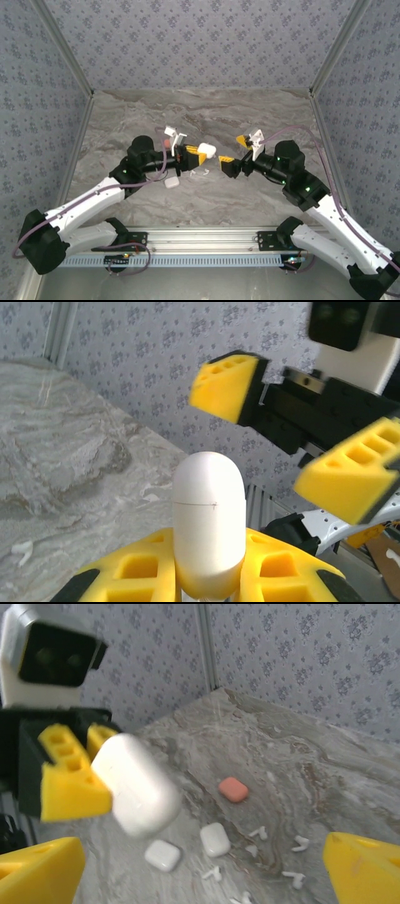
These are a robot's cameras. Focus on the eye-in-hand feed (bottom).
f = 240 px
Query: If the gripper were to line up with the held case at (134, 785), would it shift left or right?
Result: left
Query: How far do the arm's fingertips sit from the orange-red case at (233, 790)? Measure in mm. Roughly is fine.
Result: 408
Query: For the held case at (134, 785), give the up-or-down offset from the gripper's boresight in the wrist image. Measure in mm. Roughly is fine. Positive means up.
Result: 3
Query: how far do I still have to push forward to be even with the held case at (134, 785)
Measure in mm. Roughly is fine.
Result: 38
